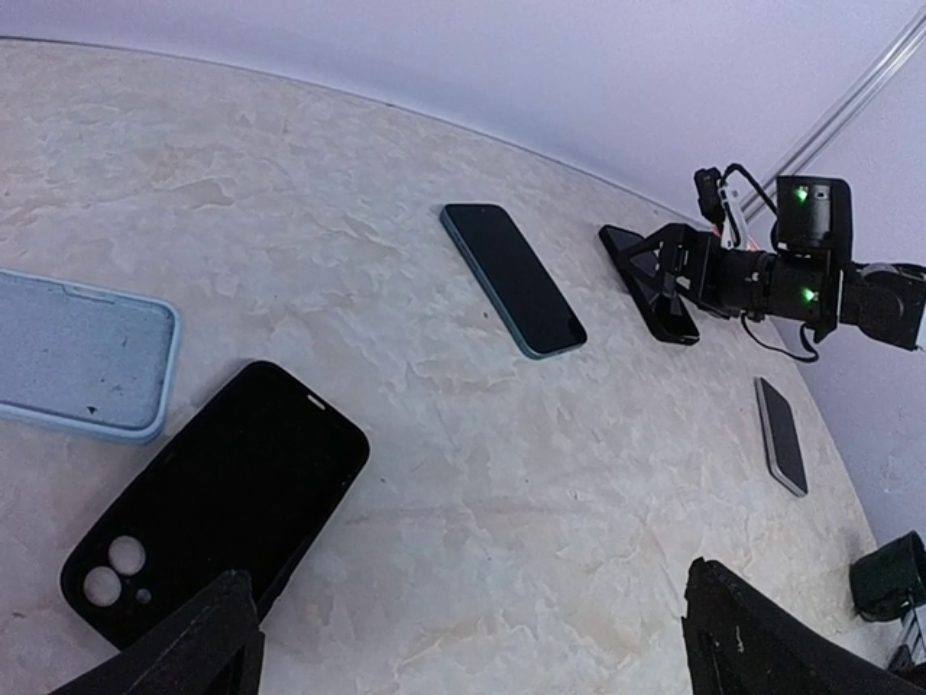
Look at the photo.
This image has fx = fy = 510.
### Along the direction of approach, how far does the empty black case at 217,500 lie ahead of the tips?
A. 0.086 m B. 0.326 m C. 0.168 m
A

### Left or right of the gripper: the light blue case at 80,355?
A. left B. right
A

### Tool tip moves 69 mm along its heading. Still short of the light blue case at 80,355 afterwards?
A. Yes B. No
A

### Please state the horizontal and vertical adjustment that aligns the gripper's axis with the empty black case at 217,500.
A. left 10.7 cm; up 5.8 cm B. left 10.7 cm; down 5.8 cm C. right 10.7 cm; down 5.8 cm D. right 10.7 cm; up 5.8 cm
B

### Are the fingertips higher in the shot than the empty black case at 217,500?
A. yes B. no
B

